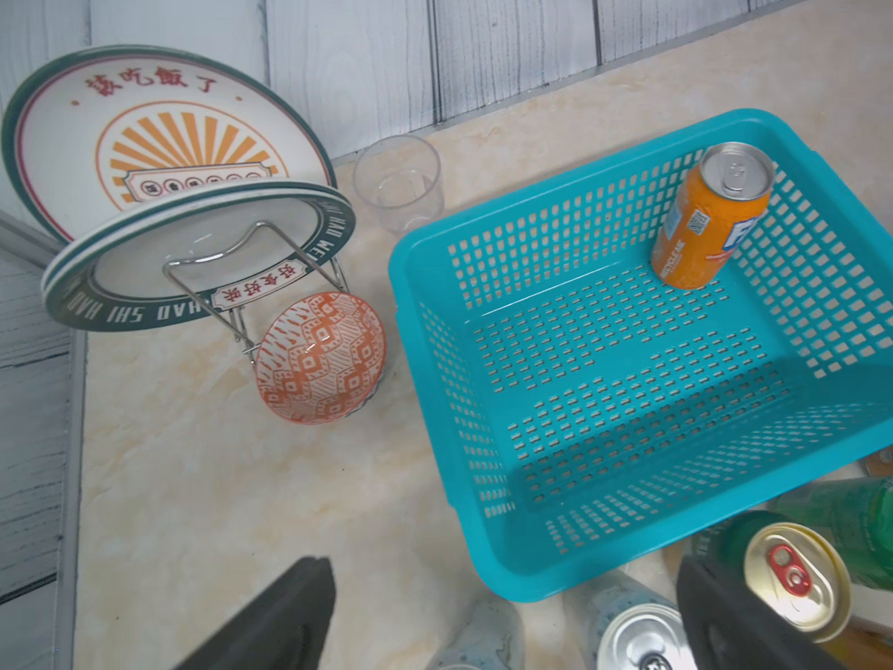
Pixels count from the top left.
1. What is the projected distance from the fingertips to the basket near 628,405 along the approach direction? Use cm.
Roughly 22.5 cm.
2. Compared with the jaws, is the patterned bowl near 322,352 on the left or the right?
Left.
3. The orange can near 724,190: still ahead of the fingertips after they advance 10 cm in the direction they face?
Yes.
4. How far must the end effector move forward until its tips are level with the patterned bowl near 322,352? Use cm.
Roughly 27.1 cm.
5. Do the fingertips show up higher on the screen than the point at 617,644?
Yes.
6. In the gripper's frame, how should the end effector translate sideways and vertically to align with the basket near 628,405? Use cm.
Right: 12.3 cm / down: 10.7 cm.
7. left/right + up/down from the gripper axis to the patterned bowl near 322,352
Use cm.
Left: 17.0 cm / down: 7.9 cm.
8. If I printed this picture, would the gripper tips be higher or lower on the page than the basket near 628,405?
Lower.
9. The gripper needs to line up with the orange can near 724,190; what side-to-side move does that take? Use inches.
Right: 6.8 in.
